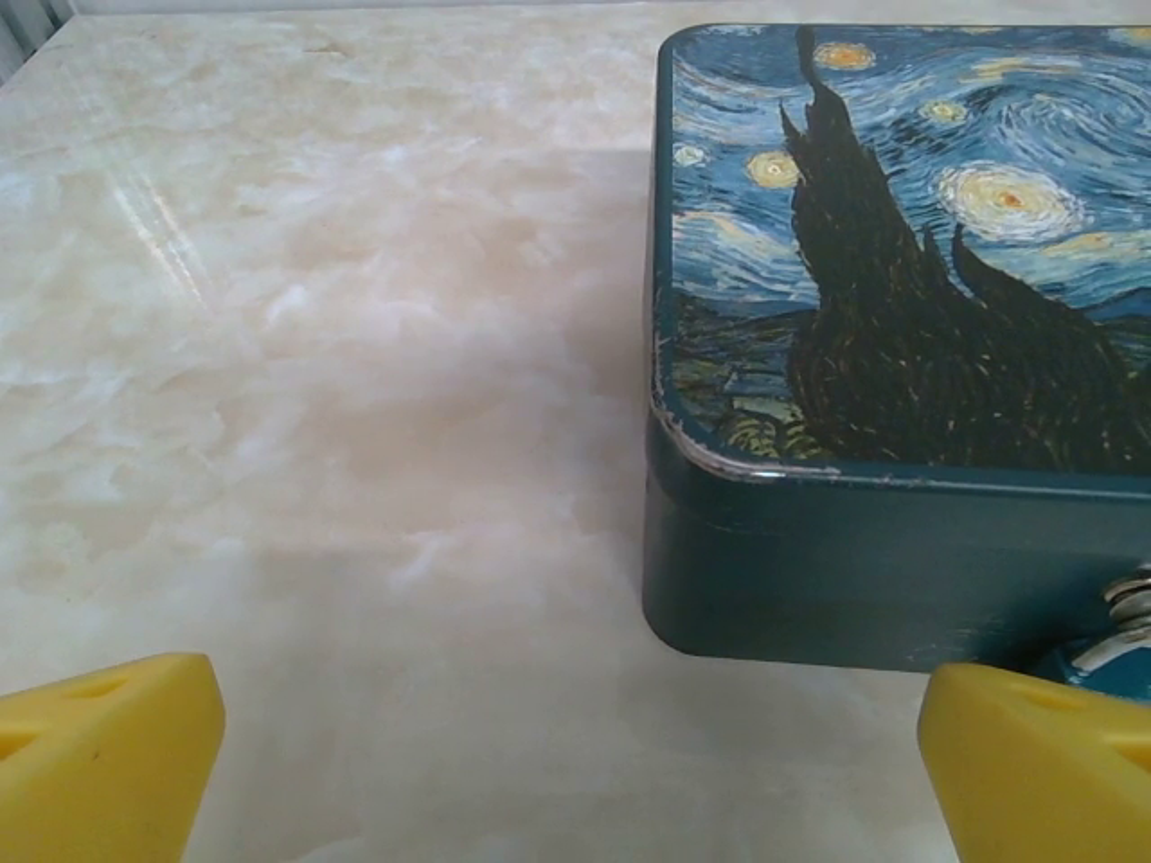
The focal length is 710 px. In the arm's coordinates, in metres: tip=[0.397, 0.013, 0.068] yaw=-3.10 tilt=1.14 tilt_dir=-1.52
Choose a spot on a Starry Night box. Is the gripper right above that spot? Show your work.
Starry Night box: at (901, 265)
Going straight down, the gripper lands at: (569, 793)
Error right in the image ~ 0.054 m
Error up in the image ~ 0.062 m
Image right, in the arm's axes = (cos(yaw), sin(yaw)) = (cos(-3.10), sin(-3.10)) = (-0.999, -0.042)
Image up, in the arm's axes = (-sin(yaw), cos(yaw)) = (0.042, -0.999)
Move = error right * image right + error up * image up = 0.054 * (-0.999, -0.042) + 0.062 * (0.042, -0.999) = (-0.051, -0.064) m
Goal = tip + move = (0.397, 0.013) + (-0.051, -0.064) = (0.346, -0.051) m
Distance to move = sqrt((-0.051)**2 + (-0.064)**2) = 0.082 m
Lined up (within 0.02 m)? 0.082 >= 0.02, so no
